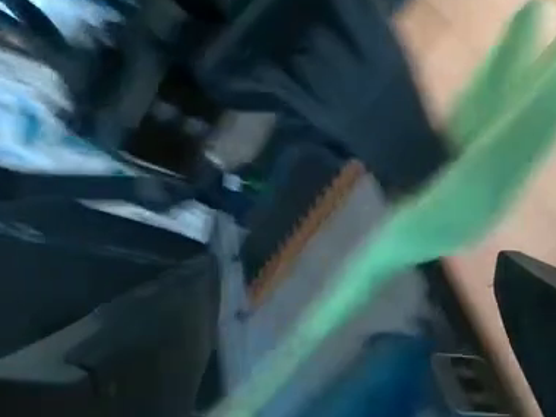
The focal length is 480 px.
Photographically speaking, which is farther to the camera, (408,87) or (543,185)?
(543,185)

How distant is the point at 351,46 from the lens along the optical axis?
0.128 m

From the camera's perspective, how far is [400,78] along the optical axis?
4.86 inches

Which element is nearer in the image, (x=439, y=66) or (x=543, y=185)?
(x=543, y=185)

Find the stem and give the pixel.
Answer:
(351, 287)

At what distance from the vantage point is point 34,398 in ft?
0.136

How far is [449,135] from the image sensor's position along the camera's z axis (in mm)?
122

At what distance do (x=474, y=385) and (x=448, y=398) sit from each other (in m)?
0.036

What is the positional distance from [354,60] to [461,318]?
0.970ft

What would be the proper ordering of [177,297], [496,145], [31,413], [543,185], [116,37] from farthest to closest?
[543,185] > [116,37] > [496,145] > [177,297] > [31,413]

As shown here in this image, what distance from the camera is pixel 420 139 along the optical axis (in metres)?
0.123

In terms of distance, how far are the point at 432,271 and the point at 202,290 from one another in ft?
1.173

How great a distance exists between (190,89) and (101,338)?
0.409ft

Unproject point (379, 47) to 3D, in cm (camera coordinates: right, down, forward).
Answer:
(2.8, -4.4, 12.5)

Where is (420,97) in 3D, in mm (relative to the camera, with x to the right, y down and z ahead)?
(38, -30, 122)

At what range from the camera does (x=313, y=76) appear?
131 mm

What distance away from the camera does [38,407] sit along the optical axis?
0.044 meters

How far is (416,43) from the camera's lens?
51.2 cm
